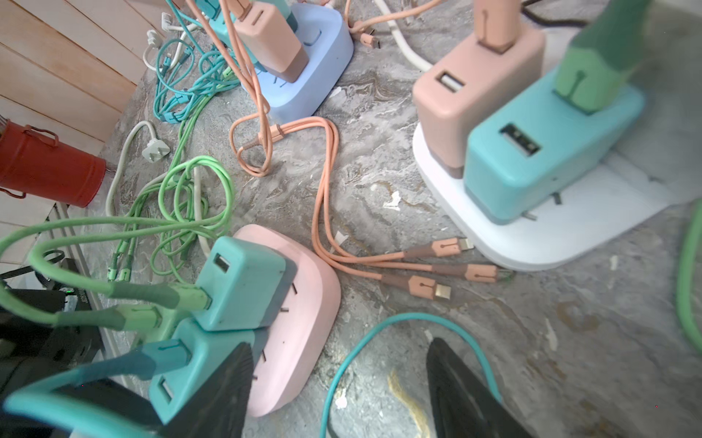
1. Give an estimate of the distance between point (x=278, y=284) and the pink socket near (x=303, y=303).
1.9 centimeters
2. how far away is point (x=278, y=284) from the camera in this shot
14.2 centimeters
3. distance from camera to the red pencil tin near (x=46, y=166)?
37.2 centimeters
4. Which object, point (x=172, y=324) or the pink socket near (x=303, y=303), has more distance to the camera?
the pink socket near (x=303, y=303)
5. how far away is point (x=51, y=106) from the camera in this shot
46.0 centimeters
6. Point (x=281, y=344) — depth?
14.4 centimeters
